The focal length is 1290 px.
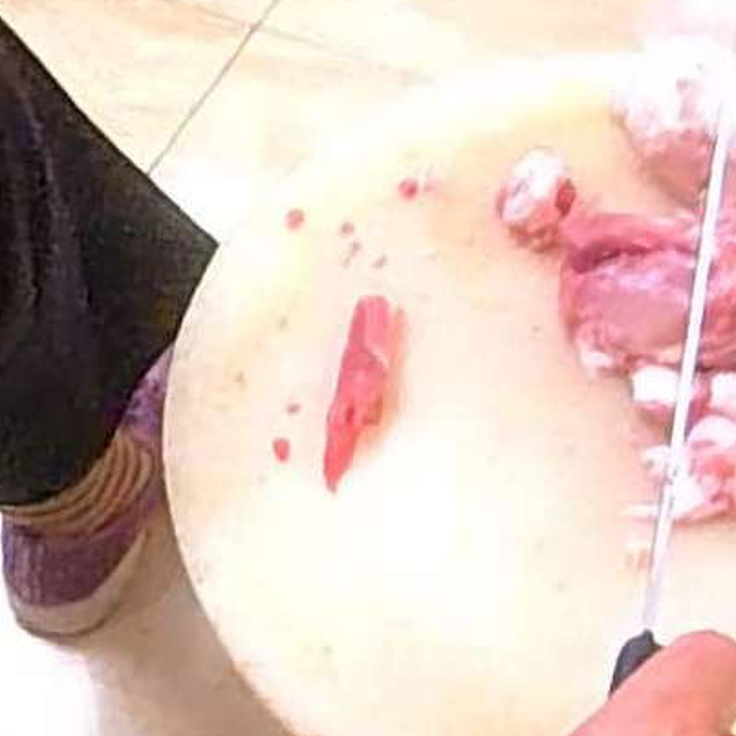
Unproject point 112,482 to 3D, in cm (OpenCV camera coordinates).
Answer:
(-15.4, 7.0, 78.5)

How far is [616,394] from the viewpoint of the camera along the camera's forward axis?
1.817ft

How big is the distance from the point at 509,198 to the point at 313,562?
19.7 centimetres

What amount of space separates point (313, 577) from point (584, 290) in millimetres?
171

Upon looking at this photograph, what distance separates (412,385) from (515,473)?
6.3 centimetres

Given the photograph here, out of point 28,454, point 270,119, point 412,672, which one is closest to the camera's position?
point 412,672

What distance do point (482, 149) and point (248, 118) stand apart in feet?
1.610

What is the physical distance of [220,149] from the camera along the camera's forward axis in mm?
1067

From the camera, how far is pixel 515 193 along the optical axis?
23.63 inches

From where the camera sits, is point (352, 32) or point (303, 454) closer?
point (303, 454)

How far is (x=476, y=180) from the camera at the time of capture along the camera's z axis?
2.038 ft

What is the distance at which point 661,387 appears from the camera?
53.8cm

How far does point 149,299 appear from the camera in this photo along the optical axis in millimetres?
674

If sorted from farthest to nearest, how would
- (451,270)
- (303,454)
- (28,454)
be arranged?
(28,454), (451,270), (303,454)

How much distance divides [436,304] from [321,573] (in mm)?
145

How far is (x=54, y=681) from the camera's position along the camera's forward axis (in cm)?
81.2

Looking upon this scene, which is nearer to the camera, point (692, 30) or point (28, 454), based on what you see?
point (692, 30)

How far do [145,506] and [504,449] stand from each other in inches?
13.23

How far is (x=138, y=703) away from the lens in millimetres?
815

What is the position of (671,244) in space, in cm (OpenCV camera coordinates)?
(12.9, -5.2, 54.8)

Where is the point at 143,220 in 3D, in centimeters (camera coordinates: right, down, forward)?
(-11.0, -7.2, 65.2)

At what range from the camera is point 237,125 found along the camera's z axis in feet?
3.553
